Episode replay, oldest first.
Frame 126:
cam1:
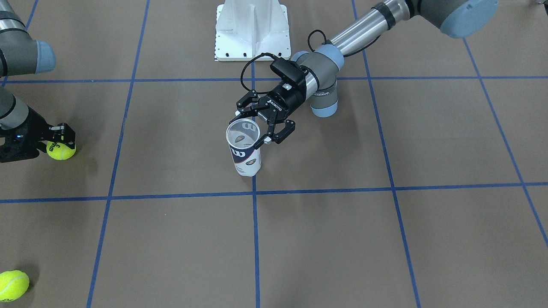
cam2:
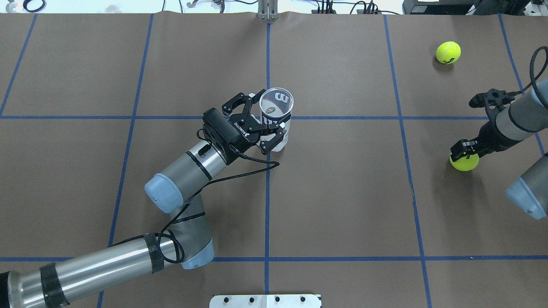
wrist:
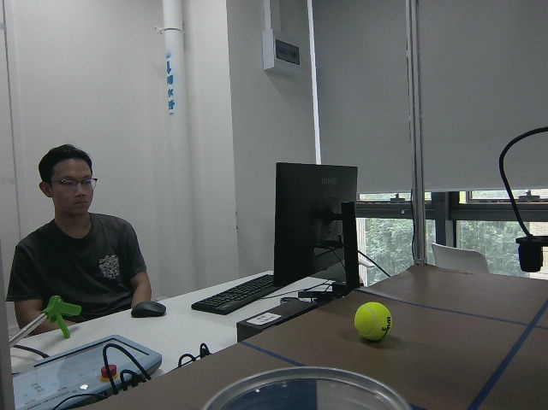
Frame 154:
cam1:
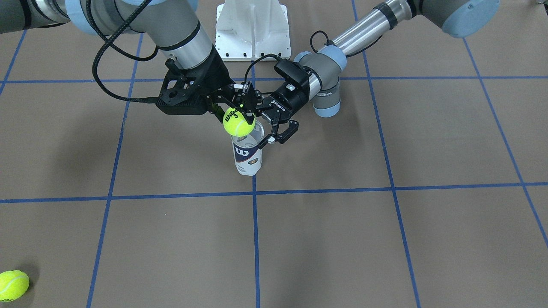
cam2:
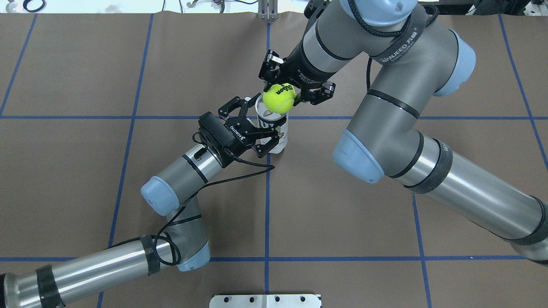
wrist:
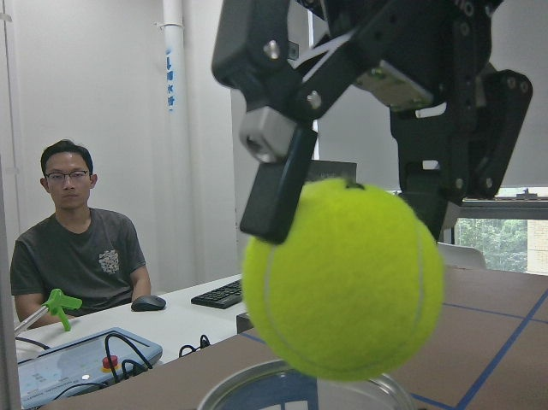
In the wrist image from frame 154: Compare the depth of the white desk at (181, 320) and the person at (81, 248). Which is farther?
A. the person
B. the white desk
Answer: A
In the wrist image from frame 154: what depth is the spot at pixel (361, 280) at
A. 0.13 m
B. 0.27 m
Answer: A
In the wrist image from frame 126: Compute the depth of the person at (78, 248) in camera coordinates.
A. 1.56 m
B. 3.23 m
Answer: A
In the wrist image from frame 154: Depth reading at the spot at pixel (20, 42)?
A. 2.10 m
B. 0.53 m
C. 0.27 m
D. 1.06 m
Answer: A
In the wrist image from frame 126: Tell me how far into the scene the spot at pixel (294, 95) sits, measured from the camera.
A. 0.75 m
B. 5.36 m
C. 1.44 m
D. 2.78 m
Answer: D
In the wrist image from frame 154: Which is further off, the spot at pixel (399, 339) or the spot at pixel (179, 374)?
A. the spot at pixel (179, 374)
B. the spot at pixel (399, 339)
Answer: A
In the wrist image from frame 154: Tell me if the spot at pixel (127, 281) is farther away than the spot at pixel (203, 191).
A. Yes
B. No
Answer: B
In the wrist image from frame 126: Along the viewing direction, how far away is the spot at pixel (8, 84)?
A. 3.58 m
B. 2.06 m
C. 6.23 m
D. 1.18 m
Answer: B
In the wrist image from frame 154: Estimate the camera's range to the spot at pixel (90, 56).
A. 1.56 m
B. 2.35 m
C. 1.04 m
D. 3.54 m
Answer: B
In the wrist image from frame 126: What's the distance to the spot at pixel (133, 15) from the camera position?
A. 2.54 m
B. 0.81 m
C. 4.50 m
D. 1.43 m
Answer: A
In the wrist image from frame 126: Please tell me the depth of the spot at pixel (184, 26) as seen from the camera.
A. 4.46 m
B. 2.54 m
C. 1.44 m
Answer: B
